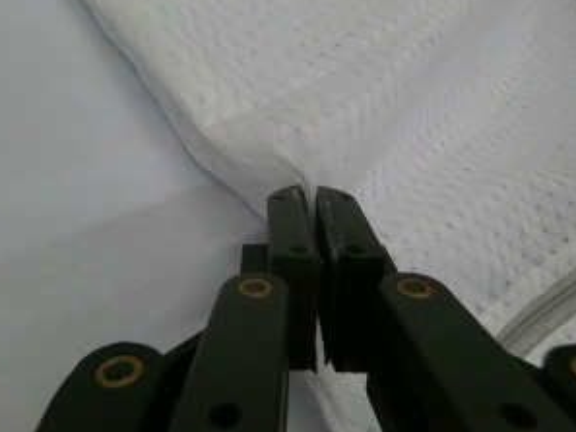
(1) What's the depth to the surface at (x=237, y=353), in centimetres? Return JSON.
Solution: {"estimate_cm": 5.6}
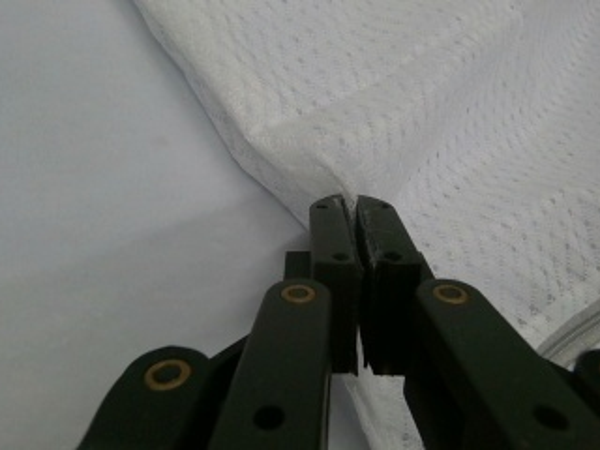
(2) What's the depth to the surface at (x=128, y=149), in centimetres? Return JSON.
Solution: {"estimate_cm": 10.4}
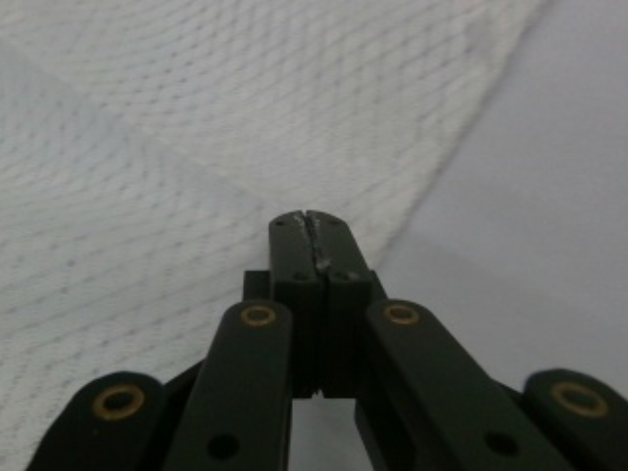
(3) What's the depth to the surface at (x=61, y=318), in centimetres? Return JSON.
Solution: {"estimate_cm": 10.8}
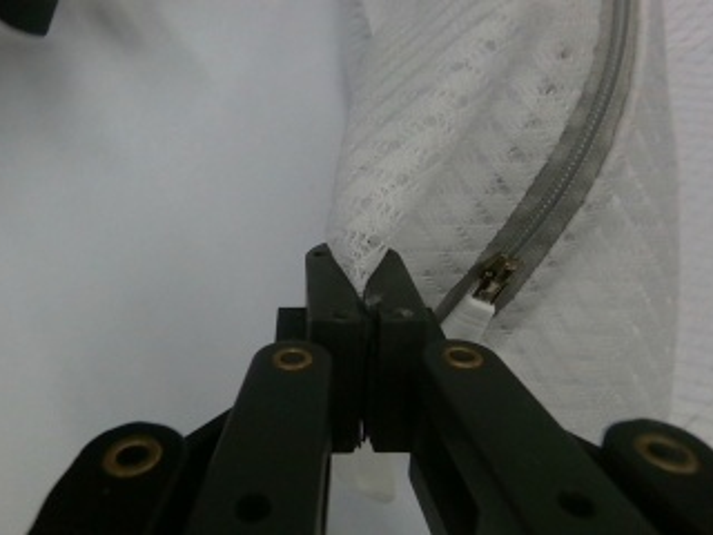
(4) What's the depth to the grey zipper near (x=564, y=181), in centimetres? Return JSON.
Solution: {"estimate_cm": 11.9}
